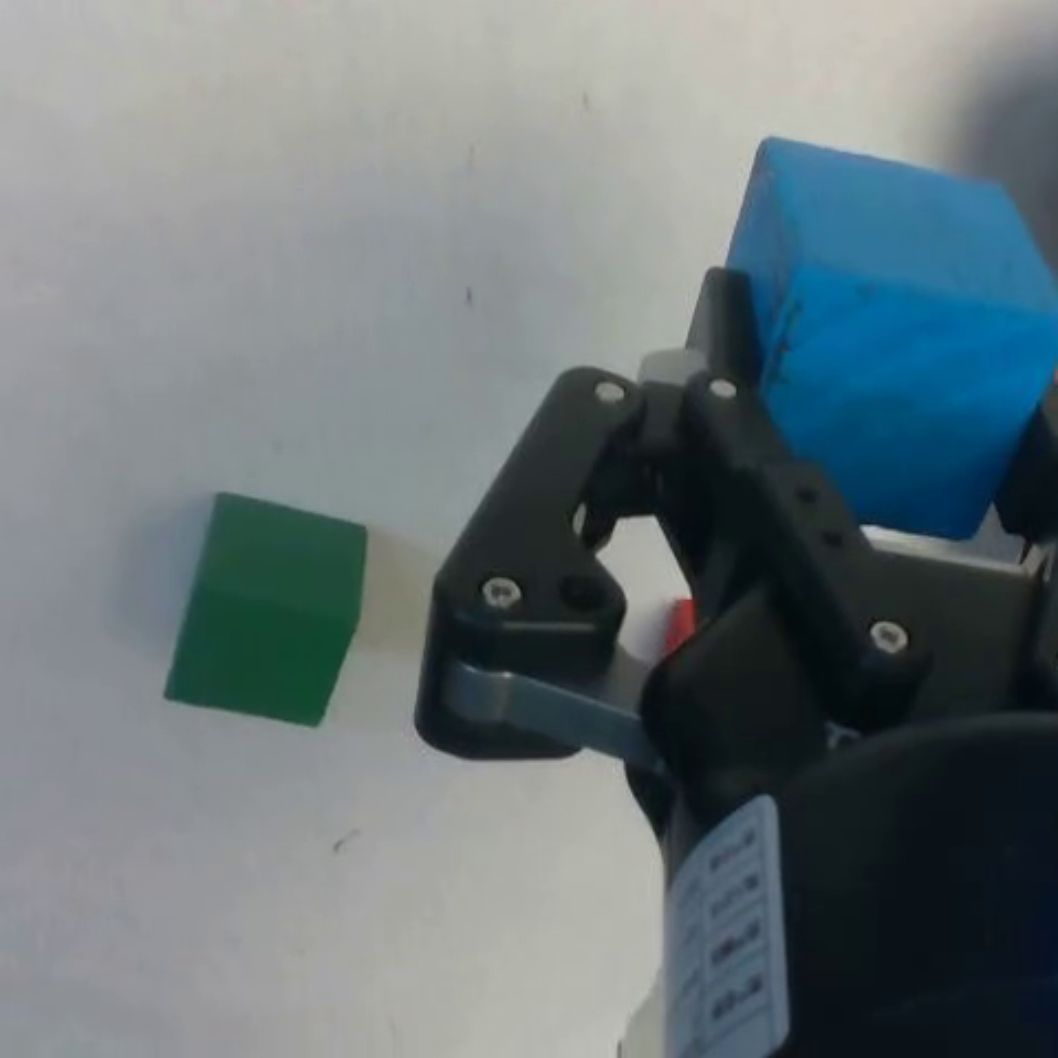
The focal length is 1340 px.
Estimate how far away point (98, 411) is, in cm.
41.8
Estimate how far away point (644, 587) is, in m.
0.489
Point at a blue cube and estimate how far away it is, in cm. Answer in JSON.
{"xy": [909, 303], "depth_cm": 18.6}
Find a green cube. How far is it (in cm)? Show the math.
Position in the image: (276, 594)
Edge pixels: (246, 713), (298, 511)
Apparent size = √((298 − 246)² + (713 − 511)²) = 209 px
Real size ≈ 6.8 cm
Distance from the camera = focal length × real size ÷ apparent size = 1340 × 6.8 ÷ 209 = 43.6 cm
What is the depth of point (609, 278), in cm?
41.5
